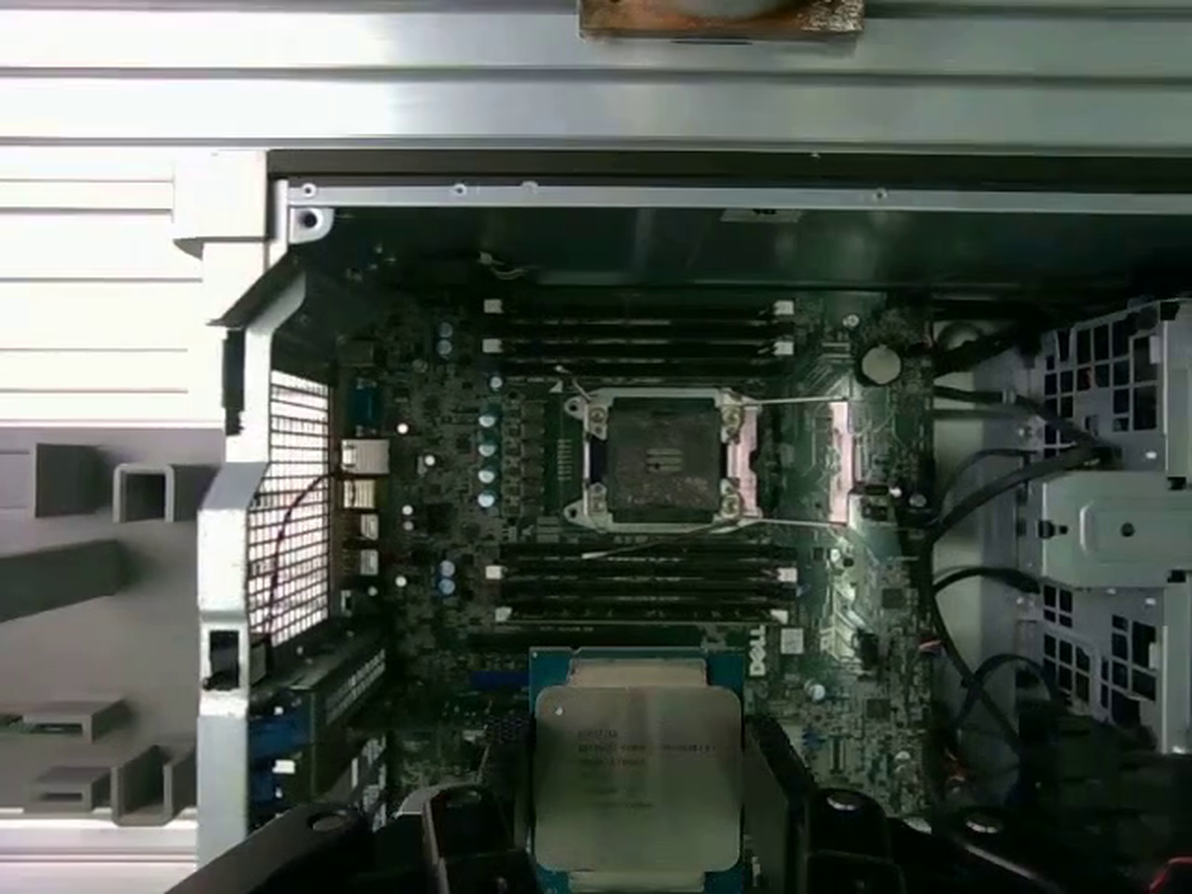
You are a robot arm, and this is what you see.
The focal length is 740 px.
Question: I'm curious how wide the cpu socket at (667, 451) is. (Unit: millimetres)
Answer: 85 millimetres

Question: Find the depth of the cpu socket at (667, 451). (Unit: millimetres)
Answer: 387 millimetres

